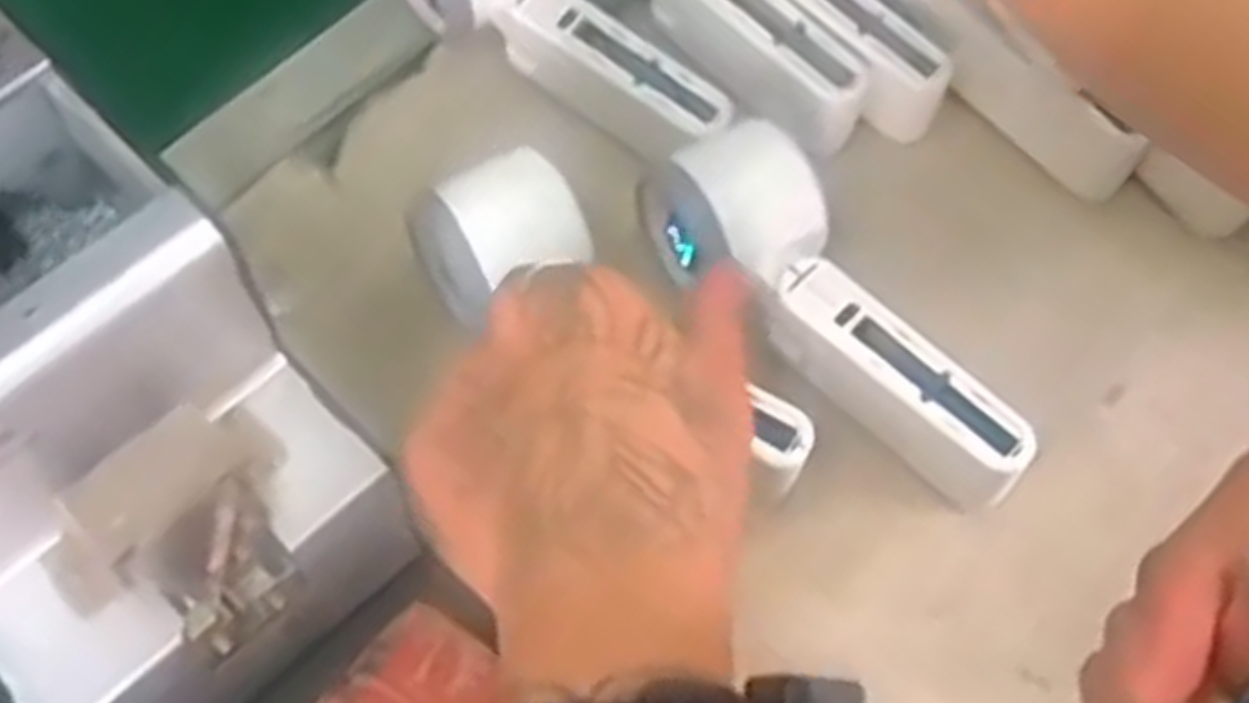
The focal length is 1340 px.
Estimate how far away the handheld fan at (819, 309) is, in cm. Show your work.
Edge pixels: (685, 149), (984, 508)
Physical size ≈ 16.8 cm
Size in the image = sqrt((984 - 685)^2 + (508 - 149)^2) = 467 px
Depth = focal length * physical size / size in the image = 1340 * 16.8 / 467 = 48.2 cm
